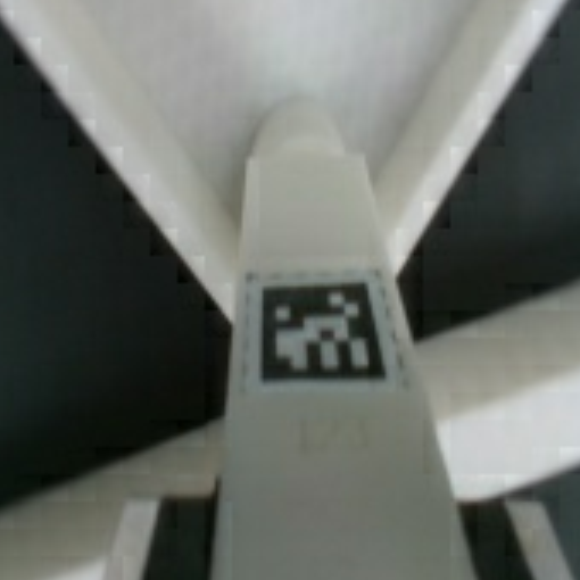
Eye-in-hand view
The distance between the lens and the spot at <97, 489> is 191 millimetres.
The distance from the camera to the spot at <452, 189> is 183 millimetres.
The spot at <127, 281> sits 180 millimetres from the camera.
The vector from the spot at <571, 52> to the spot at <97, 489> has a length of 180 millimetres.
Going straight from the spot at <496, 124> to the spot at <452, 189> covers 19 millimetres.
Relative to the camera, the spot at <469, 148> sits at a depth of 169 millimetres.
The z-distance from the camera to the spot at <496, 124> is 179 millimetres.
